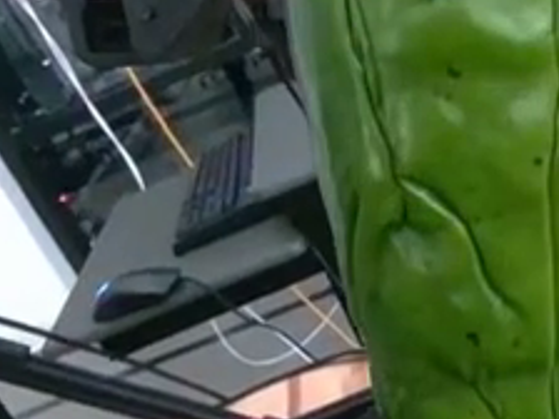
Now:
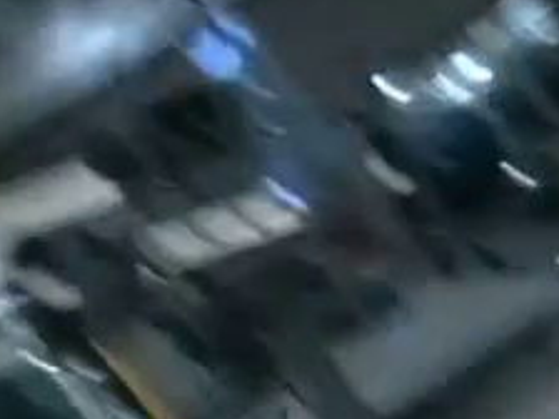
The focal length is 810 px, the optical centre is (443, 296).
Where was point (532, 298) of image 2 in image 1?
out of view
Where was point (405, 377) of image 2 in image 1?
hidden
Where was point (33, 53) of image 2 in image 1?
out of view
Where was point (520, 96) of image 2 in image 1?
out of view
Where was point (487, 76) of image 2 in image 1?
out of view
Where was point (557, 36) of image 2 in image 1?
out of view
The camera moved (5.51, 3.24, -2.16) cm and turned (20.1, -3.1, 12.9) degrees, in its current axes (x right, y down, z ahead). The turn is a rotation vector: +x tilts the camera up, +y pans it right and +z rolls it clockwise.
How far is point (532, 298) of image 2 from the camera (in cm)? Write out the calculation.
In image 1: out of view, so can't triangulate
Estimated depth ≈ 109.3 cm
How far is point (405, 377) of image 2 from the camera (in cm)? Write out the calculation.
In image 1: hidden, so can't triangulate
Estimated depth ≈ 109.2 cm
